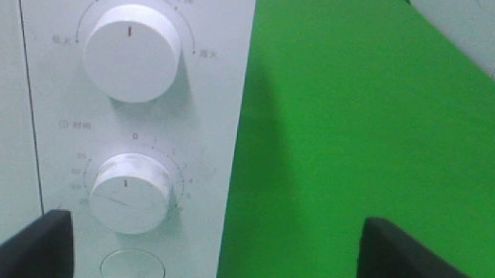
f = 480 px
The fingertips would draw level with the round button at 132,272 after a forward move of 12 cm.
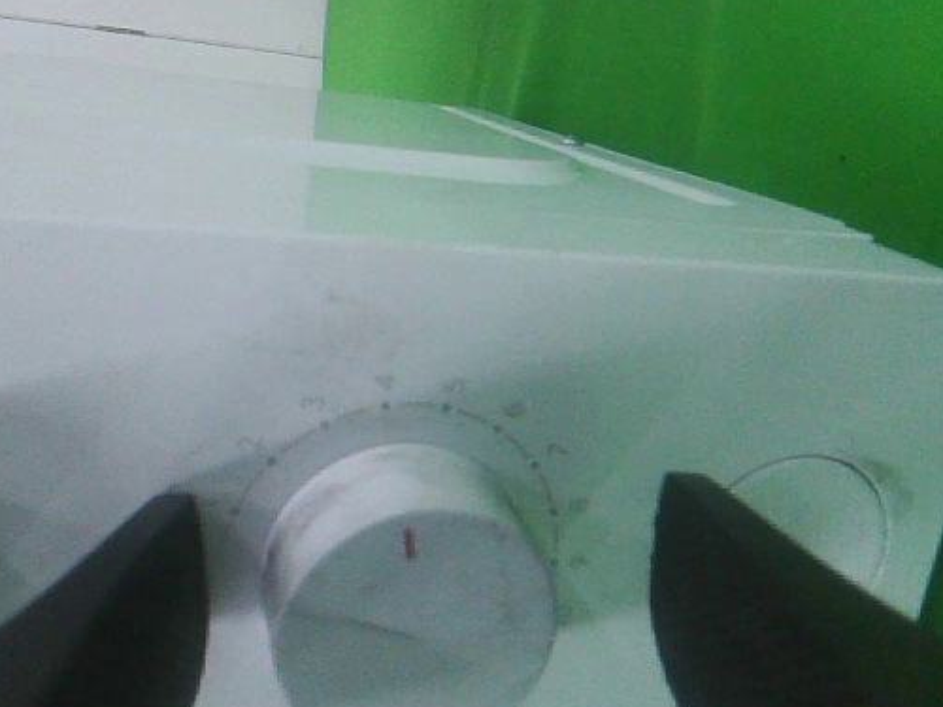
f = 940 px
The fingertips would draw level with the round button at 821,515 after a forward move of 2 cm.
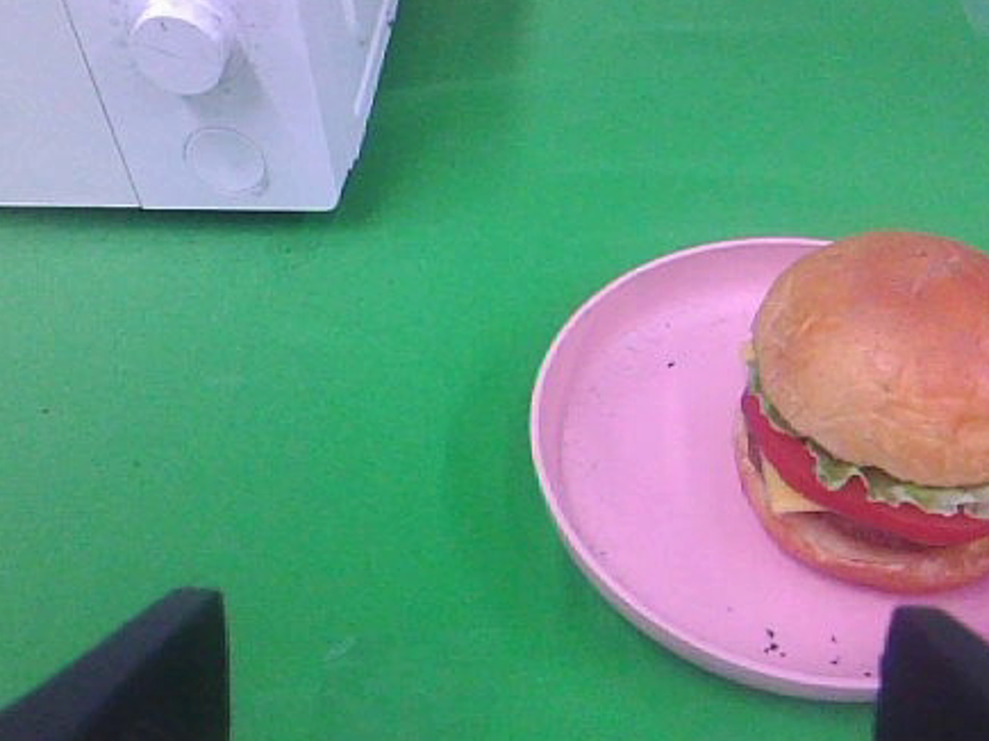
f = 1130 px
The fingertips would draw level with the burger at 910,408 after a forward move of 22 cm.
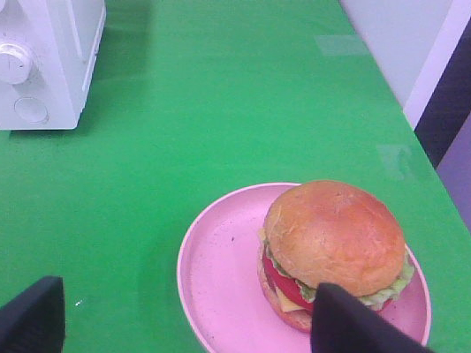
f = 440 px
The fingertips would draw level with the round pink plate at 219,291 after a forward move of 23 cm.
